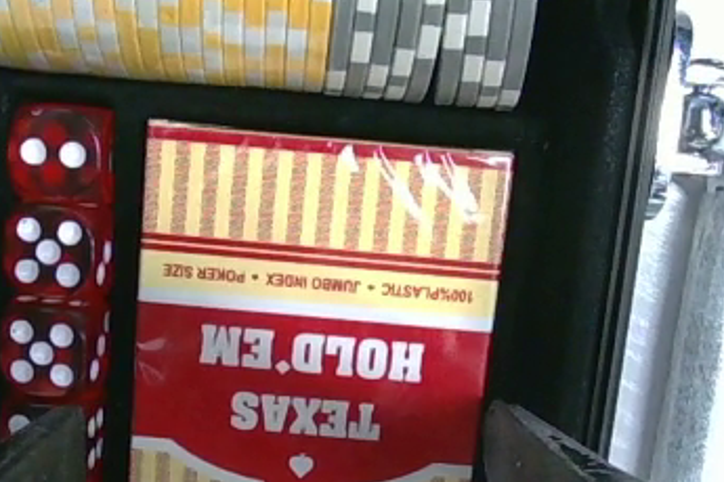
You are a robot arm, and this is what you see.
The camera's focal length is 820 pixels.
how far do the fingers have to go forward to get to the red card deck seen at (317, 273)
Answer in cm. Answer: 2
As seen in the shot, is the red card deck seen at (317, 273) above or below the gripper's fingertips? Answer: above
